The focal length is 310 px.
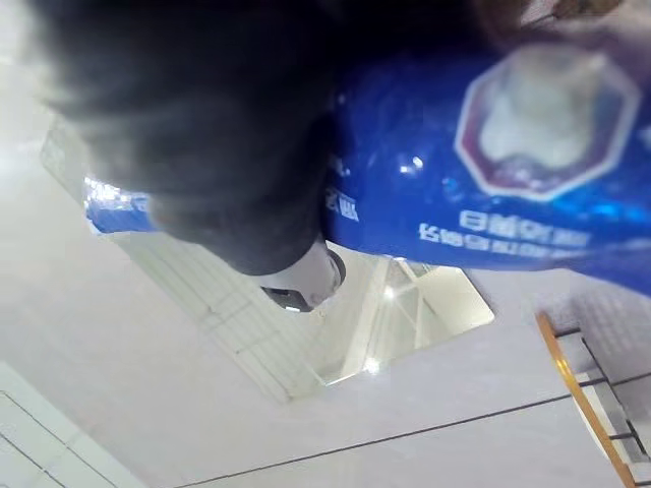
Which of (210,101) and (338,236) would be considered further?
(338,236)

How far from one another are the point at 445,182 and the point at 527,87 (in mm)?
19

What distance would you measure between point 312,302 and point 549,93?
0.07m

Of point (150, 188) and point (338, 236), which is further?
point (338, 236)

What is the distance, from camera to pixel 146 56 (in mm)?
42

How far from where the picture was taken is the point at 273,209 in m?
0.06

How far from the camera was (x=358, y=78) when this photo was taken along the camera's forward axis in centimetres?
5.9

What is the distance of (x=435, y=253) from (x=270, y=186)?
41 mm

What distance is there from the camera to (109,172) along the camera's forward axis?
0.177 ft

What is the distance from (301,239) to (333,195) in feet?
0.04

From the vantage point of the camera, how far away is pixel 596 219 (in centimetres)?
5.6

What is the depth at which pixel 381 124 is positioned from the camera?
0.06m

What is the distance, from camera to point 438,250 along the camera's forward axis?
71mm

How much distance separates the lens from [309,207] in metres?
0.07

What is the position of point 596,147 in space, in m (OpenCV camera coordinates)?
(0.047, -0.018, 0.051)

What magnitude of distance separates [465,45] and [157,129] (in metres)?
0.05

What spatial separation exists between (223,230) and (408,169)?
40 mm

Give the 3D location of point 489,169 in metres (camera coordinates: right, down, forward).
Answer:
(0.033, -0.016, 0.058)

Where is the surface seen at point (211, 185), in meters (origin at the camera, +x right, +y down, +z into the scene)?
(-0.020, -0.013, 0.057)

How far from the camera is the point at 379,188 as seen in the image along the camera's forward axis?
6.8 centimetres
